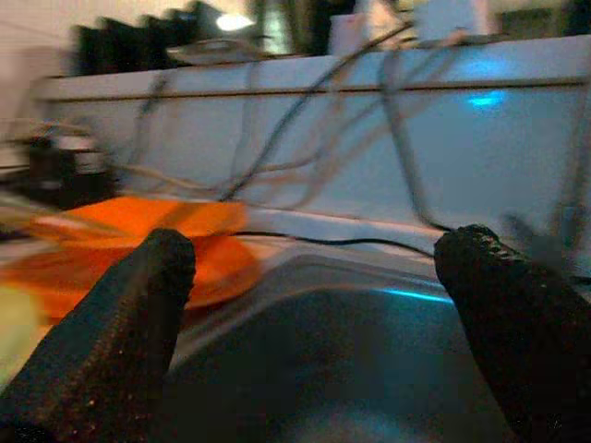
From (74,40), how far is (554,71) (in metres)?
0.821

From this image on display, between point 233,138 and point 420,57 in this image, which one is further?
point 233,138

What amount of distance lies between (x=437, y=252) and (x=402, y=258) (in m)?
0.364

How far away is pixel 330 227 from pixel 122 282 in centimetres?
44.0

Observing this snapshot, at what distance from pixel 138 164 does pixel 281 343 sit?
457mm

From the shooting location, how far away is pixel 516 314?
70 millimetres

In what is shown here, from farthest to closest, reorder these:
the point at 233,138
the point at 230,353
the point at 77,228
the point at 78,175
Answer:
the point at 78,175
the point at 233,138
the point at 77,228
the point at 230,353

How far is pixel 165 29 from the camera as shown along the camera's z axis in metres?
0.656

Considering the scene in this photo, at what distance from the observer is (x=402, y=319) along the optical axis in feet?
1.269

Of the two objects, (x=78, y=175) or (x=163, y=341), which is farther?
(x=78, y=175)

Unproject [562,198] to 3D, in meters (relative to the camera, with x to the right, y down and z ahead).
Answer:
(0.248, -0.014, 0.343)

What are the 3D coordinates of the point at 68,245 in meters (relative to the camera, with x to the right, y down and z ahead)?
(-0.185, 0.025, 0.299)

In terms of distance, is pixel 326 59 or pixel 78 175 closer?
pixel 326 59

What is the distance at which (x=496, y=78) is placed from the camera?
1.222 ft

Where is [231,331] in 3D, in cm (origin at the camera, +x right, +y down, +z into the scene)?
(-5.2, 9.5, 29.8)

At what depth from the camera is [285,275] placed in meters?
0.408

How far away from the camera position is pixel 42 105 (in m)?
0.754

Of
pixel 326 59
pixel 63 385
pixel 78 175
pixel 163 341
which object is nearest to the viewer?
pixel 63 385

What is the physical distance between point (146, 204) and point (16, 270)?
151mm

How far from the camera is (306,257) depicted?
457mm

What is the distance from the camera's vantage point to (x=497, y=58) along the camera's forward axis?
1.206ft

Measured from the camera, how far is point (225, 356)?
289mm

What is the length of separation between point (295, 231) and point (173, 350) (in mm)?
440
